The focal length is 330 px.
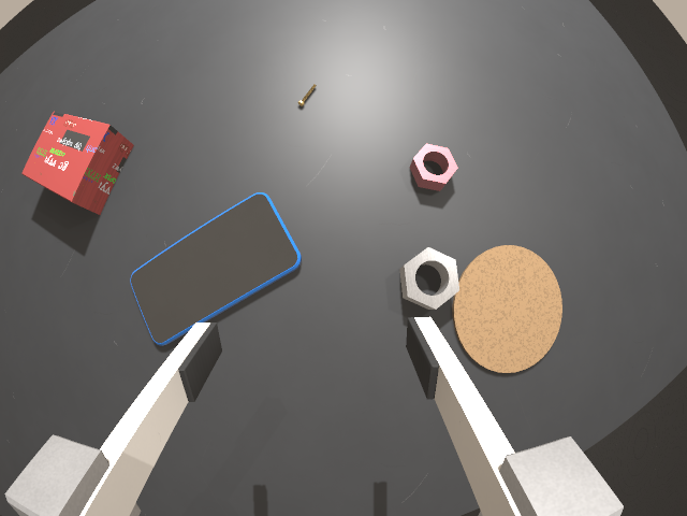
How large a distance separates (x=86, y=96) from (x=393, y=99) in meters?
0.375

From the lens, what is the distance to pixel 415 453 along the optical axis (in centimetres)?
22.0

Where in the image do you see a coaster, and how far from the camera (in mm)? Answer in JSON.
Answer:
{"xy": [507, 309], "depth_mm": 234}

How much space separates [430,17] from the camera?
0.291 metres

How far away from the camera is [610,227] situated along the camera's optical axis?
248 mm

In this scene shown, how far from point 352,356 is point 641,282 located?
30.7 cm

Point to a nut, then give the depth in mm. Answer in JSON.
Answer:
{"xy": [444, 273], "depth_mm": 231}

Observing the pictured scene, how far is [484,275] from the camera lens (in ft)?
0.783

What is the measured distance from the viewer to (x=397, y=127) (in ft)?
0.870

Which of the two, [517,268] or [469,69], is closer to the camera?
[517,268]

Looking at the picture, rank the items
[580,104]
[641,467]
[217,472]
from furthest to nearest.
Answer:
[641,467], [580,104], [217,472]

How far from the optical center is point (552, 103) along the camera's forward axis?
27.2cm

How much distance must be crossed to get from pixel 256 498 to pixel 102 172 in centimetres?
32.0

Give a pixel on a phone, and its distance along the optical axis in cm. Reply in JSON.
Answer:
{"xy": [214, 268], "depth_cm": 23.8}

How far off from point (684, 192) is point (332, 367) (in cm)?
49.1

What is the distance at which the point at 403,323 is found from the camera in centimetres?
23.8

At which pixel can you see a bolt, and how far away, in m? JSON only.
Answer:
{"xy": [303, 100], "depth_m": 0.267}

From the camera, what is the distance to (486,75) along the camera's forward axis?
0.906 ft

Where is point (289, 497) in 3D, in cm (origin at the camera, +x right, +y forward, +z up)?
(-4.4, 21.4, -19.5)

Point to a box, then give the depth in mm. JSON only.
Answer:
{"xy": [78, 159], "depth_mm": 219}

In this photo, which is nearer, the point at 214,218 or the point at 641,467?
the point at 214,218

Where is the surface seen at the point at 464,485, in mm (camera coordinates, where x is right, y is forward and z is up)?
(101, 213, -190)
